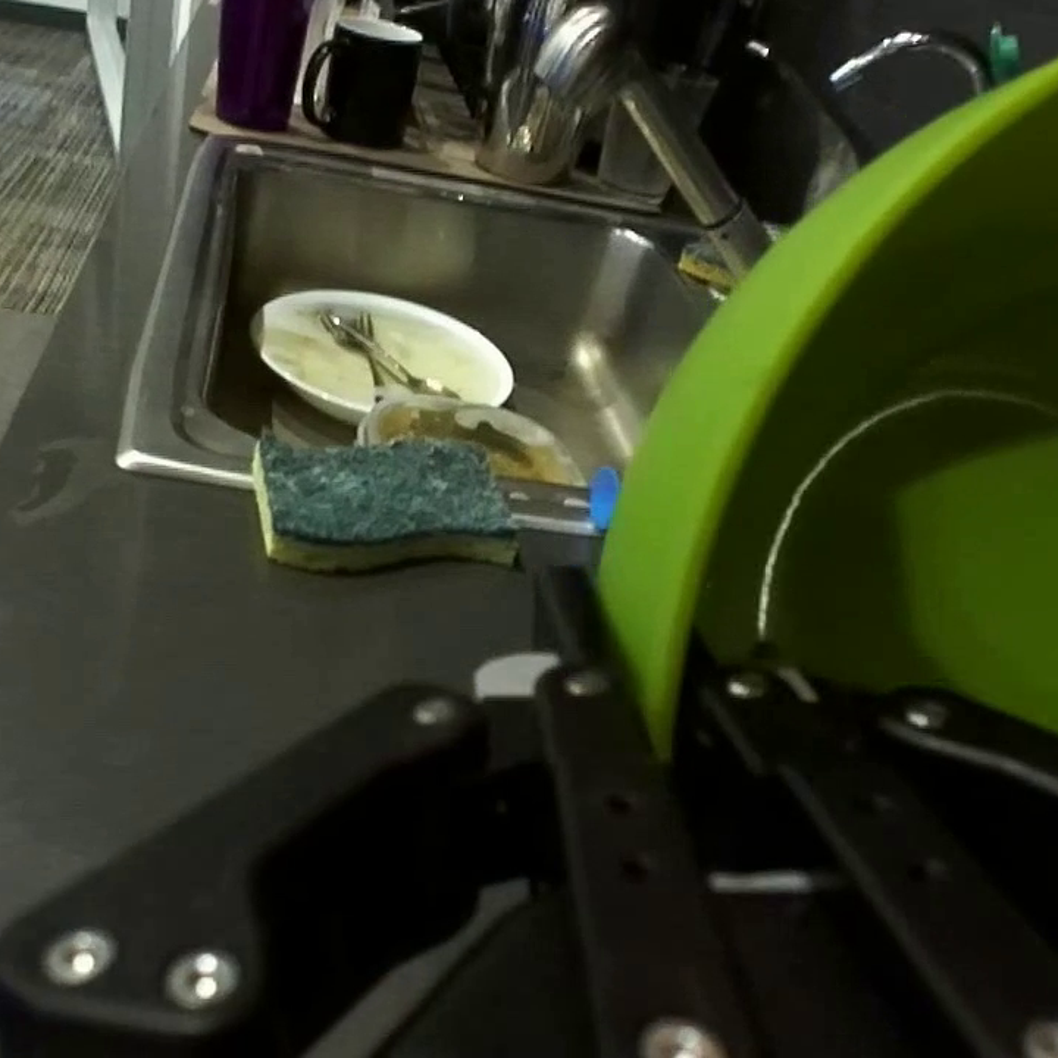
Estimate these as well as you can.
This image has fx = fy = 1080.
The side of the image the white plate at (443, 350) must move toward to reach the lime-green bowl at (991, 482) is the right.
Measured against the sponge, the lime-green bowl at (991, 482) falls to the right in the image.
Compared with the sponge, the white plate at (443, 350) is, in distance from the camera, farther.
The depth of the white plate at (443, 350) relative to the lime-green bowl at (991, 482), from the camera's perspective: farther.
